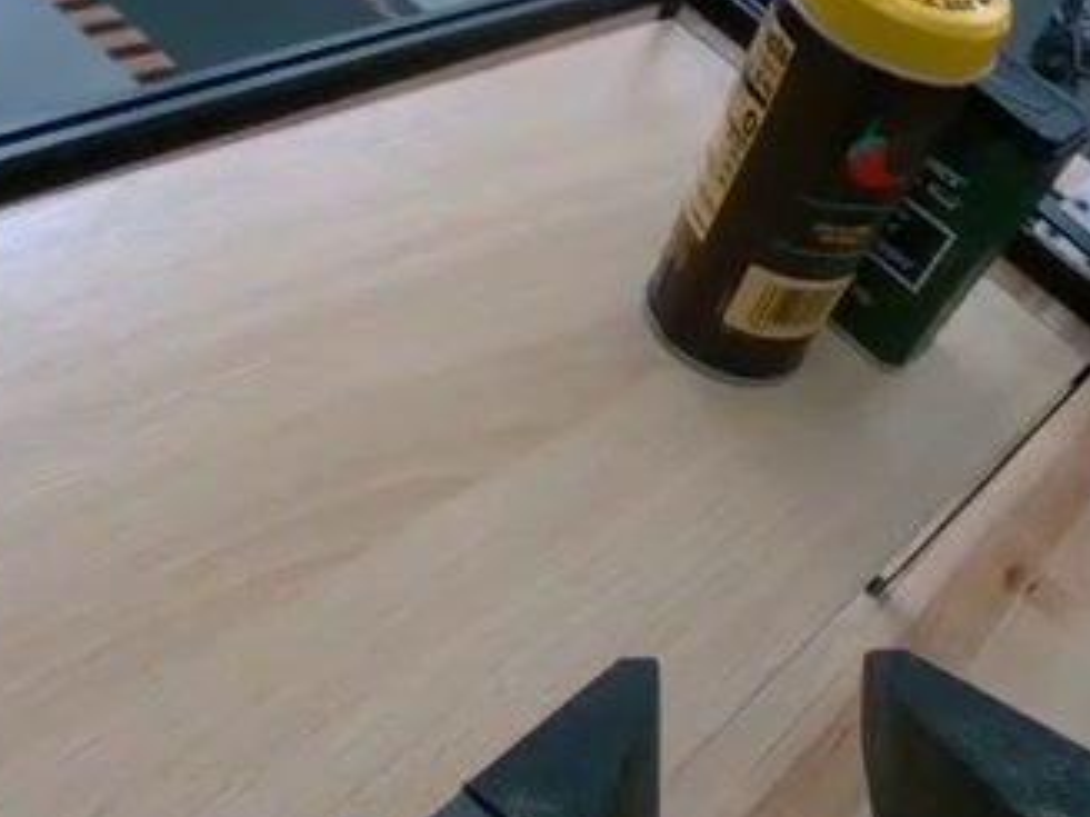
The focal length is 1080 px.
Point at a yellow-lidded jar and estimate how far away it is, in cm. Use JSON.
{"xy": [891, 18], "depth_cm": 22.0}
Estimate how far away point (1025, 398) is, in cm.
33.6
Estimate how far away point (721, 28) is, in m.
0.709
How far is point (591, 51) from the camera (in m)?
0.366
